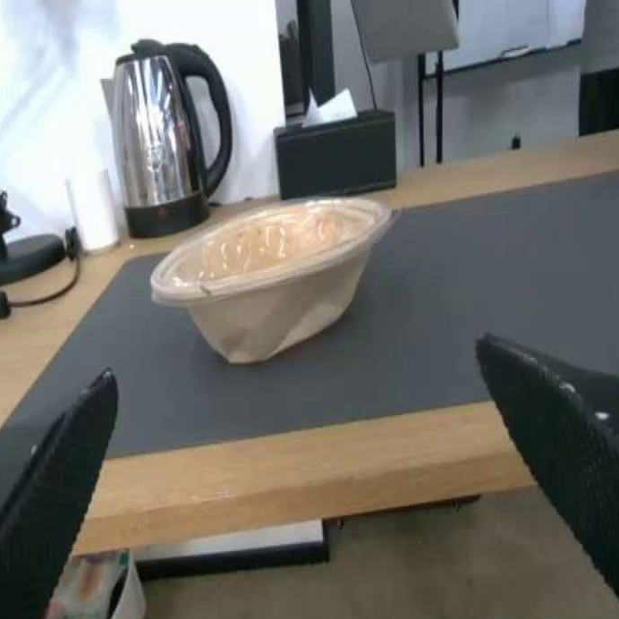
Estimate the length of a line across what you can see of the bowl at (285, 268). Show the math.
Physical span ≈ 17.1 cm
Edges: (191, 317), (390, 215)
Span in the image = √((390 − 191)² + (317 − 215)²) = 224 px
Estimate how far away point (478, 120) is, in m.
2.634
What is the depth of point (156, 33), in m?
0.794
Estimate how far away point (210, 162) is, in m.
0.833
